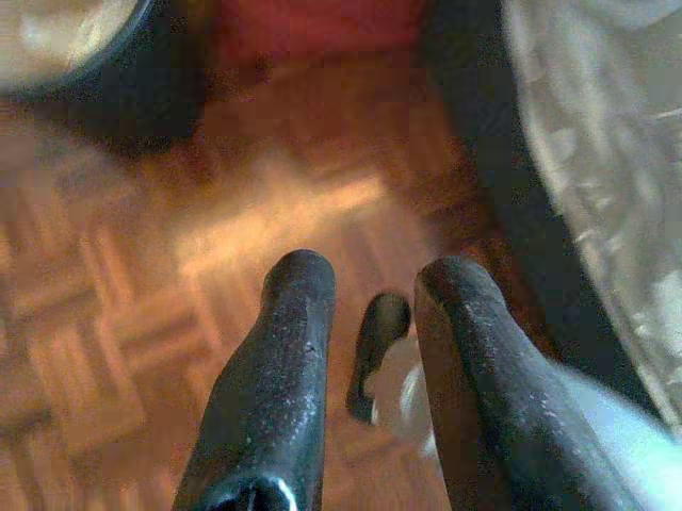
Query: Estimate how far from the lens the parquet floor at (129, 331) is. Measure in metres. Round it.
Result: The camera is 0.65 metres from the parquet floor at (129, 331).
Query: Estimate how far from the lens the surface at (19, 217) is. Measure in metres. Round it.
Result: The camera is 0.67 metres from the surface at (19, 217).
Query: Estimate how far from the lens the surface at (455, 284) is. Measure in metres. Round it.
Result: The camera is 0.09 metres from the surface at (455, 284).
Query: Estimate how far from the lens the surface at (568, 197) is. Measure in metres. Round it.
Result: The camera is 0.45 metres from the surface at (568, 197).
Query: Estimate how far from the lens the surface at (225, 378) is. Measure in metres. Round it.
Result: The camera is 0.07 metres from the surface at (225, 378).
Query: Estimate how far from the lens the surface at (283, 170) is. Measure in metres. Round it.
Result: The camera is 0.67 metres from the surface at (283, 170).
